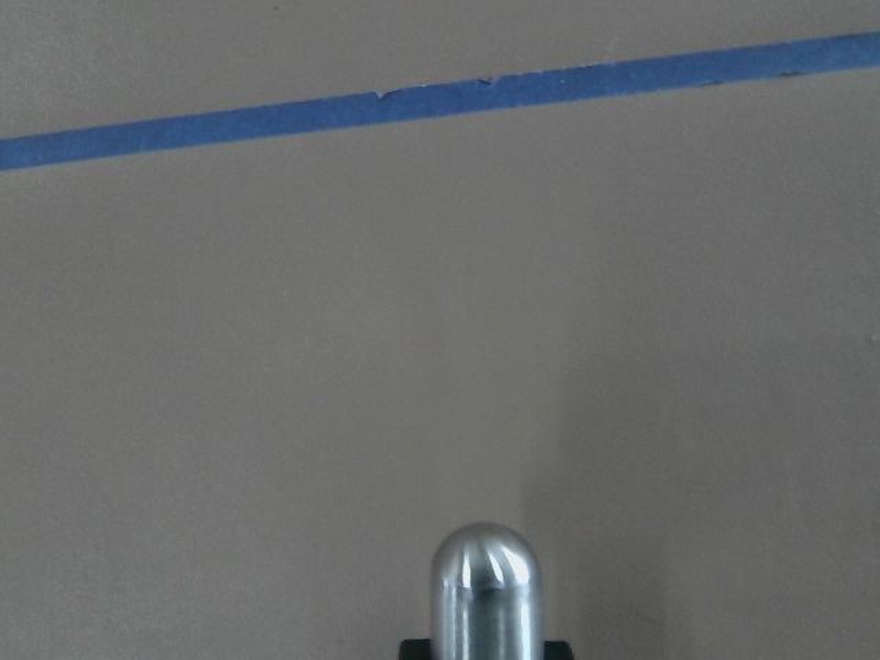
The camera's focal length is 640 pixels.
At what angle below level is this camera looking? Approx. 86 degrees.
